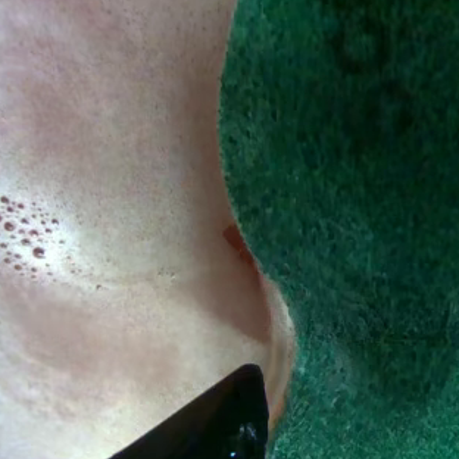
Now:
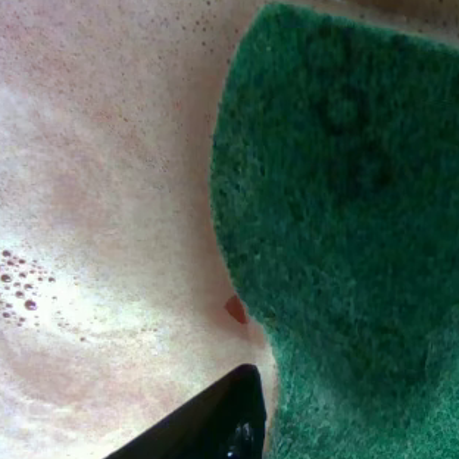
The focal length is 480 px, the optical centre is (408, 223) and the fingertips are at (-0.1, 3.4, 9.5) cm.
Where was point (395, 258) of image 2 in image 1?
[416, 209]
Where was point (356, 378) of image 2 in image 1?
[373, 339]
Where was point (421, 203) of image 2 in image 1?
[445, 149]
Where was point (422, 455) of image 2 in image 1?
[442, 420]
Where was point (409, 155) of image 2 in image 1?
[433, 95]
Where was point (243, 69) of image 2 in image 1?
[252, 1]
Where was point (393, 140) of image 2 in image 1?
[415, 78]
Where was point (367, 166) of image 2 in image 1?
[386, 108]
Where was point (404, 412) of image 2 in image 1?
[424, 375]
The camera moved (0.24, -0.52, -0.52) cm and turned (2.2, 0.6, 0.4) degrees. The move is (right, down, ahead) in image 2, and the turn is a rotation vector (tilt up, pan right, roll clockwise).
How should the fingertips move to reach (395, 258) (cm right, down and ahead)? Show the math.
Match in image 1: (416, 209)
Lens distortion: small
With the camera's turn undone = (416, 209) rotated by (-2.2, -0.6, -0.4) degrees = (411, 227)
Disparity in y = 227 - 258 = -31 px
Pixels from centre = 227 - 223 = 4 px
Depth = (focal length · move down - pixels from centre · move ahead) / disparity = (480 · (-0.52) - 4 · (-0.52)) / (-31) = (-249.6 - (-2.08)) / (-31) = -247.52 / (-31) = 8.0 cm
Right of the camera = (x - centre x) · depth / focal length = (395 - 408) · 8.0 / 480 = -0.2 cm
Down from the camera = (y - centre y) · depth / focal length = (258 - 223) · 8.0 / 480 = 0.6 cm
From the fingertips = (right, down, depth) - fingertips = (-0.2, 0.6, 8.0) - (-0.1, 3.4, 9.5) = (-0.1, -2.8, -1.5) cm
Would the fingertips close on that exact spot? no
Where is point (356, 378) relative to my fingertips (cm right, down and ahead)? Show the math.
Match in image 1: (373, 339)
Lens distortion: small
With the camera's turn undone = (373, 339) rotated by (-2.2, -0.6, -0.4) degrees = (368, 359)
Disparity in y = 359 - 378 = -19 px
Pixels from centre = 359 - 223 = 136 px
Depth = (focal length · move down - pixels from centre · move ahead) / disparity = (480 · (-0.52) - 136 · (-0.52)) / (-19) = (-249.6 - (-70.72)) / (-19) = -178.88 / (-19) = 9.4 cm
Right of the camera = (x - centre x) · depth / focal length = (356 - 408) · 9.4 / 480 = -1.0 cm
Down from the camera = (y - centre y) · depth / focal length = (378 - 223) · 9.4 / 480 = 3.0 cm
From the fingertips = (right, down, depth) - fingertips = (-1.0, 3.0, 9.4) - (-0.1, 3.4, 9.5) = (-0.9, -0.4, -0.1) cm
Would the fingertips close on that exact spot? yes
